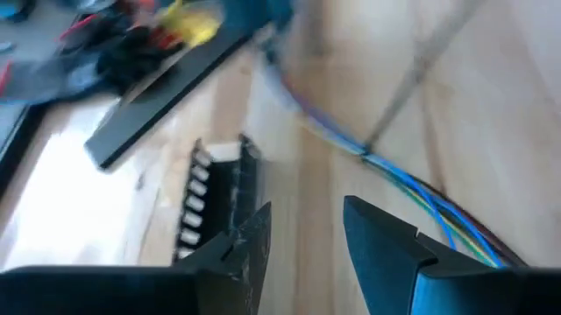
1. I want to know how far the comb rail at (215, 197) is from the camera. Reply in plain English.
Somewhere near 26.3 centimetres.
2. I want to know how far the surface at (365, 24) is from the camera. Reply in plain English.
Somewhere near 32.2 centimetres.
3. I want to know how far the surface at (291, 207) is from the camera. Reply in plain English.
Somewhere near 24.5 centimetres.
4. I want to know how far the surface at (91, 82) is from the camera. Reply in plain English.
Somewhere near 38.2 centimetres.
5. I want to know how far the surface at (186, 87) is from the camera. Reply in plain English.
Somewhere near 34.3 centimetres.
